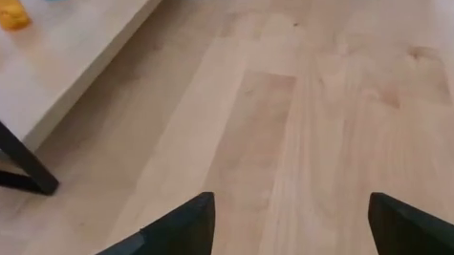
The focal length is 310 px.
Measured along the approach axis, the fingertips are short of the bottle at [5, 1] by seventeen centimetres.
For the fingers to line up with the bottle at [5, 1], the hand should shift twenty-one centimetres to the left.
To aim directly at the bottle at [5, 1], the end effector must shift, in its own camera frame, up.
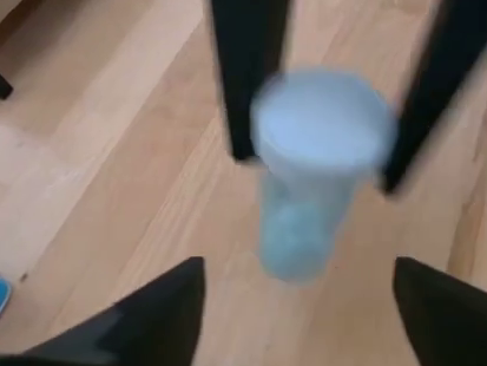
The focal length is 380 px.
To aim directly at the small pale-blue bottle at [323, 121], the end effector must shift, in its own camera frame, up.
